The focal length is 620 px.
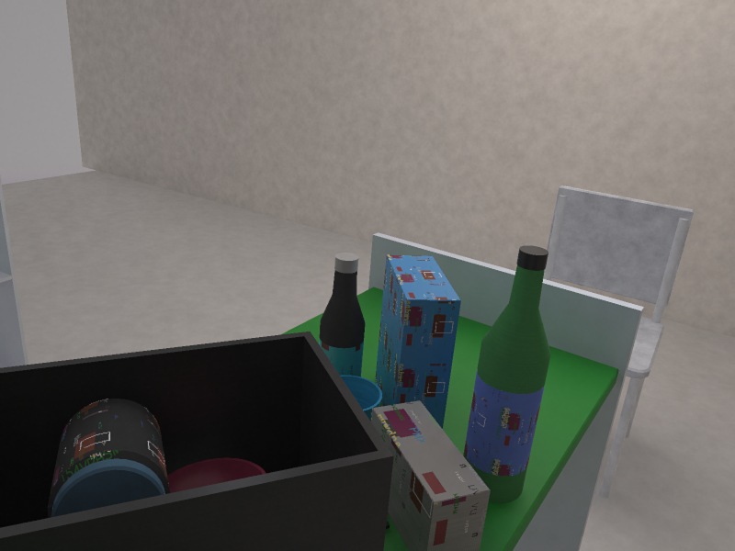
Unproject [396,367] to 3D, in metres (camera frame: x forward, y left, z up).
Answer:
(0.793, -0.037, -0.118)

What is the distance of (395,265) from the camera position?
33.15 inches

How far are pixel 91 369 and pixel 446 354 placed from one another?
1.364 feet

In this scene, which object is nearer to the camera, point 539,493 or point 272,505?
point 272,505

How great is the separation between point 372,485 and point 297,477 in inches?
2.40

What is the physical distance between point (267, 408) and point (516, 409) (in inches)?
10.56

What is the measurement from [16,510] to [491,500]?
492 millimetres

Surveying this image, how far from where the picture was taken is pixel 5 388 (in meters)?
0.512

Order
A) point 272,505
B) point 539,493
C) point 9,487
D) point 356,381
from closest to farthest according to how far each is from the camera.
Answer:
point 272,505, point 9,487, point 539,493, point 356,381

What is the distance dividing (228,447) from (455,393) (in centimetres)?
41.8

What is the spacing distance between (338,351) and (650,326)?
1.568 meters

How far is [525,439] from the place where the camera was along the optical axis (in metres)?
0.694

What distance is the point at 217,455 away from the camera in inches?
24.29

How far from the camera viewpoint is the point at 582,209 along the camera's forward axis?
6.867 feet

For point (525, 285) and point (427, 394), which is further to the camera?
point (427, 394)

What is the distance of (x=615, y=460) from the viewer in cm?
187.2

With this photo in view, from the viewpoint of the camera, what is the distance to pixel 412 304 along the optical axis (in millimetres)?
743

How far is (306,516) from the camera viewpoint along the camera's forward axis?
1.424 feet

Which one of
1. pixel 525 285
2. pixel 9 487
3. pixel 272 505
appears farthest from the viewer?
pixel 525 285

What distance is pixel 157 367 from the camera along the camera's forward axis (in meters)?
0.557

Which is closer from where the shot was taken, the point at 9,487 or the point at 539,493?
the point at 9,487

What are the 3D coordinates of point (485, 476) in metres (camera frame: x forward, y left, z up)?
(0.713, -0.136, -0.231)

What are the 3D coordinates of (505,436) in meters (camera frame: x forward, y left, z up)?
(0.687, -0.154, -0.179)
